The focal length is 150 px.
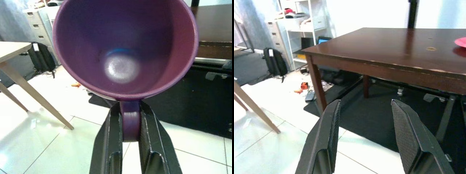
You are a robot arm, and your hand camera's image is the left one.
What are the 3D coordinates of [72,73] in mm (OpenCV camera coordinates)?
(-23, -7, 76)

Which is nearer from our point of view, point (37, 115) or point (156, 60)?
point (156, 60)

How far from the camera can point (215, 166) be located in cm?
73.6

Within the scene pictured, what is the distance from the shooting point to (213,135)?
85.8 centimetres

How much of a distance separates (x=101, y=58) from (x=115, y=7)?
0.155 ft

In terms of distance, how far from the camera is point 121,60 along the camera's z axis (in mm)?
149

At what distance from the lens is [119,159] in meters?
0.066

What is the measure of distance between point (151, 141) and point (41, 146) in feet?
3.834

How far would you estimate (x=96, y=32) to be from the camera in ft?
0.436

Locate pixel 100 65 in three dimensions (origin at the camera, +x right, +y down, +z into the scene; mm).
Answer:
(-16, -20, 142)

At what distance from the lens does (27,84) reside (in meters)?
0.820

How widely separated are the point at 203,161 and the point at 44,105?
37.10 inches

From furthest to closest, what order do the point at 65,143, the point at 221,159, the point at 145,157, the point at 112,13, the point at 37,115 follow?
the point at 37,115, the point at 65,143, the point at 221,159, the point at 112,13, the point at 145,157

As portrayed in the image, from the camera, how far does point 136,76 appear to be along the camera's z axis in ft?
0.464

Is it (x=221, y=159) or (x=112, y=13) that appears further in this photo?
(x=221, y=159)

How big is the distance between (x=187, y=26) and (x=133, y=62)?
0.221 ft

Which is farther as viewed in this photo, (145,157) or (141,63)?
(141,63)

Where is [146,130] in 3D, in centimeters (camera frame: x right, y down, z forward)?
(1.5, 2.2, 7.4)

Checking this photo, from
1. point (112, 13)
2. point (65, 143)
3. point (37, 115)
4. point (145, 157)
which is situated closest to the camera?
point (145, 157)

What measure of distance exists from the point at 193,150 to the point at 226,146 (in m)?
0.179

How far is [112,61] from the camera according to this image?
14.8 cm

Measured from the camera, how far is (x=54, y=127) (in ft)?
3.737

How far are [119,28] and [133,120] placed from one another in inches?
3.67
